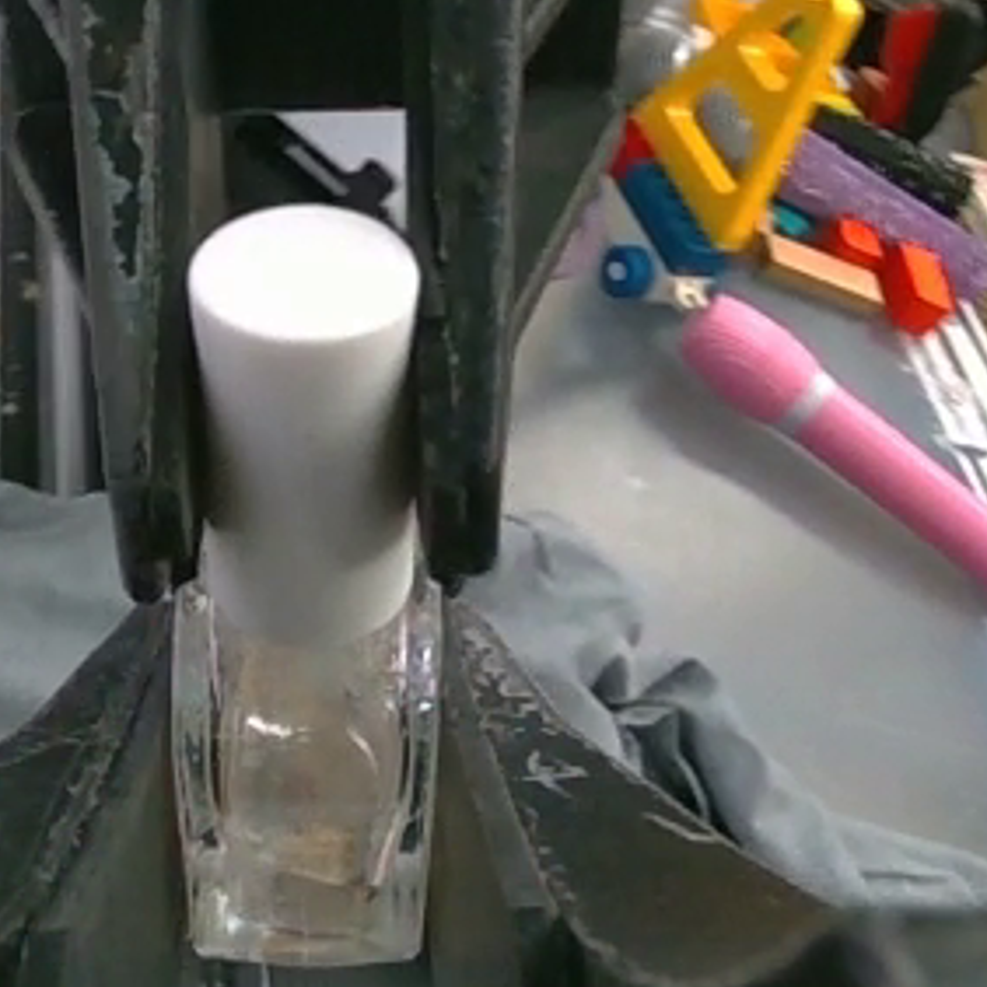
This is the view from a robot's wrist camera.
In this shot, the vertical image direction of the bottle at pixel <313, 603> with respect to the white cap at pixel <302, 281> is down.
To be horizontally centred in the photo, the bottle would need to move right.
